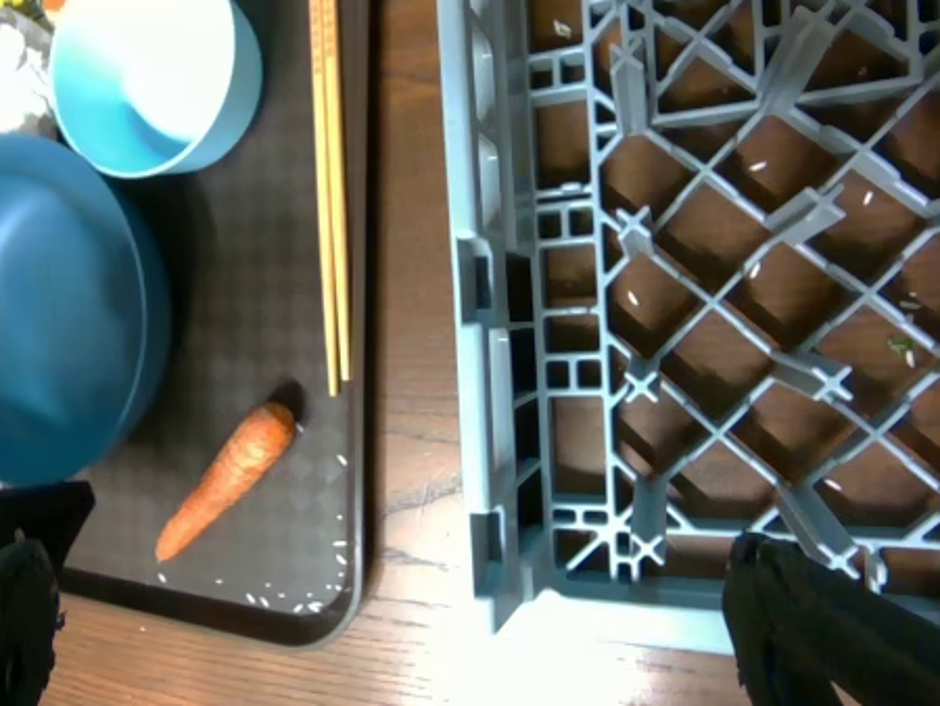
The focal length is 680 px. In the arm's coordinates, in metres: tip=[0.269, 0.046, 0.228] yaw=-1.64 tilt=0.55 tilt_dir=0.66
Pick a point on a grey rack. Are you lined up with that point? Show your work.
Grey rack: at (579, 542)
Spot straight below the gripper: (573, 413)
Error right in the image ≈ 0.004 m
Error up in the image ≈ -0.058 m
Image right, in the arm's axes = (cos(yaw), sin(yaw)) = (cos(-1.64), sin(-1.64)) = (-0.069, -0.998)
Image up, in the arm's axes = (-sin(yaw), cos(yaw)) = (0.998, -0.069)
Move = error right × image right + error up × image up = 0.004 × (-0.069, -0.998) + (-0.058) × (0.998, -0.069) = (-0.058, 0.000) m
Goal = tip + move = (0.269, 0.046) + (-0.058, 0.000) = (0.211, 0.046) m
Length of the move = √((-0.058)² + 0.000²) = 0.058 m
Lined up (within 0.02 m)? 0.058 ≥ 0.02, so no
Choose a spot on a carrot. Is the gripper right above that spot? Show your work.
Carrot: at (253, 448)
Spot straight below the gripper: (573, 413)
Error right in the image ≈ -0.158 m
Error up in the image ≈ -0.022 m
Image right, in the arm's axes = (cos(yaw), sin(yaw)) = (cos(-1.64), sin(-1.64)) = (-0.069, -0.998)
Image up, in the arm's axes = (-sin(yaw), cos(yaw)) = (0.998, -0.069)
Move = error right × image right + error up × image up = -0.158 × (-0.069, -0.998) + (-0.022) × (0.998, -0.069) = (-0.011, 0.159) m
Goal = tip + move = (0.269, 0.046) + (-0.011, 0.159) = (0.258, 0.205) m
Length of the move = √((-0.011)² + 0.159²) = 0.159 m
Lined up (within 0.02 m)? 0.159 ≥ 0.02, so no
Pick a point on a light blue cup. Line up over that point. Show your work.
Light blue cup: at (157, 55)
Spot straight below the gripper: (573, 413)
Error right in the image ≈ -0.233 m
Error up in the image ≈ 0.198 m
Image right, in the arm's axes = (cos(yaw), sin(yaw)) = (cos(-1.64), sin(-1.64)) = (-0.069, -0.998)
Image up, in the arm's axes = (-sin(yaw), cos(yaw)) = (0.998, -0.069)
Move = error right × image right + error up × image up = -0.233 × (-0.069, -0.998) + 0.198 × (0.998, -0.069) = (0.214, 0.219) m
Goal = tip + move = (0.269, 0.046) + (0.214, 0.219) = (0.483, 0.265) m
Length of the move = √(0.214² + 0.219²) = 0.306 m
Lined up to begin with (within 0.02 m)? 0.306 ≥ 0.02, so no
